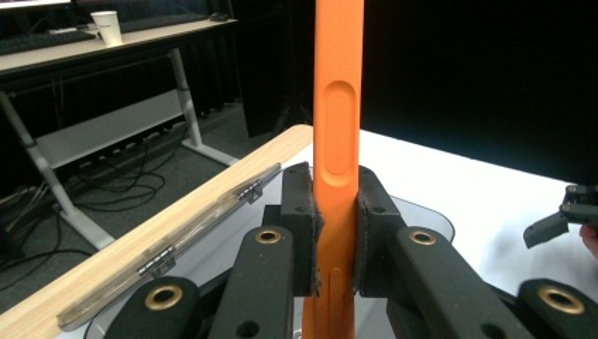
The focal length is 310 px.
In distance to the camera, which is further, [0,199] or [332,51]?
[0,199]

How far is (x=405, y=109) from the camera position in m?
1.008

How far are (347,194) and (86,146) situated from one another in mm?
1739

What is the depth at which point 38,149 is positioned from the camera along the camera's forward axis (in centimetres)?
126.4

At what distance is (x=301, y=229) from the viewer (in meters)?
0.078

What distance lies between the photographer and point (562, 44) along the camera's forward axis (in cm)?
66.3

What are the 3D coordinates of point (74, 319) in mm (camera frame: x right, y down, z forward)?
(-156, 104, 210)

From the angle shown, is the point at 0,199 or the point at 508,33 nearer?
the point at 508,33

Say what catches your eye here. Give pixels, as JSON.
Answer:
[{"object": "case", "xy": [250, 218]}]

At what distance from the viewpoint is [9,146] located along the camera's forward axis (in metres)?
1.481

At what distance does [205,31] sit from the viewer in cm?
114.9

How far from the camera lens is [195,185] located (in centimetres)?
164.3

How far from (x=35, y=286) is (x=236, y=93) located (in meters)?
1.759

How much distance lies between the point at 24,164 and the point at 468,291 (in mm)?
2082

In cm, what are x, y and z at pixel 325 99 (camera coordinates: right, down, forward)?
(0.7, -1.9, 8.2)

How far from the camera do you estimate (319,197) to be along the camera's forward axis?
8.6cm

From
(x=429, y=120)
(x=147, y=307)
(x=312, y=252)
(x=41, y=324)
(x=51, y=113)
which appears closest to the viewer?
(x=147, y=307)

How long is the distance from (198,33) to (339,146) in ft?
3.988
